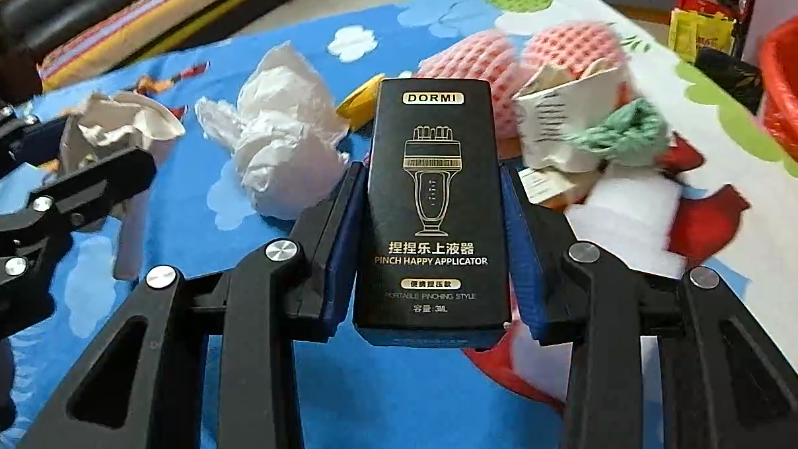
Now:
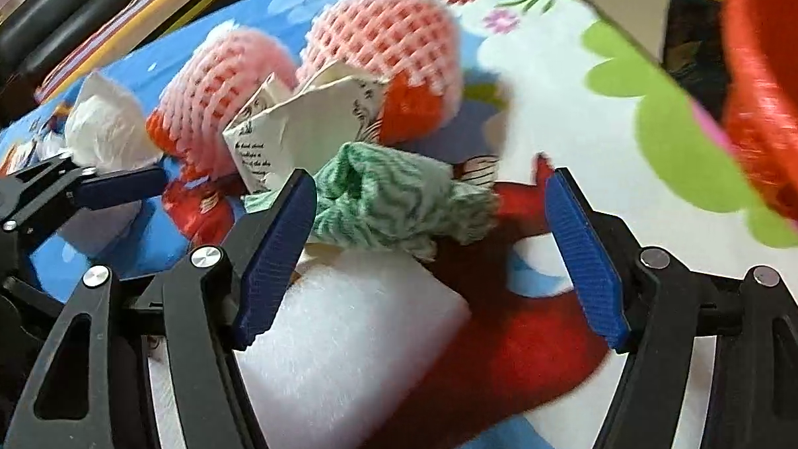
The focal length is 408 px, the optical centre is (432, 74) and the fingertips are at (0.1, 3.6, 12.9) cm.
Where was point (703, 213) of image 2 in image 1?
[764, 163]
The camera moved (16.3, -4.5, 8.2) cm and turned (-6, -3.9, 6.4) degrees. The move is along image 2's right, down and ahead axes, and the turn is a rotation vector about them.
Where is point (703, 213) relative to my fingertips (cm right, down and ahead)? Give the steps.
In image 1: (764, 163)
Lens distortion: noticeable, but triangulation still works here
Without the rotation = (764, 163) rotated by (6, 3.9, -6.4) degrees = (814, 83)
Disparity in y = 83 - 213 = -130 px
Pixels from centre = 83 - 74 = 9 px
Depth = (focal length × move down - pixels from centre × move ahead) / disparity = (408 × (-4.5) - 9 × 8.2) / (-130) = (-1836 - 73.8) / (-130) = -1909.8 / (-130) = 14.7 cm
Right of the camera ≈ 12.3 cm
Down from the camera ≈ 6.3 cm
Offset = (right, down, depth) - fingertips = (12.3, 6.3, 14.7) - (0.1, 3.6, 12.9) = (12.2, 2.7, 1.8) cm
Would closing now pinch that exact spot? no
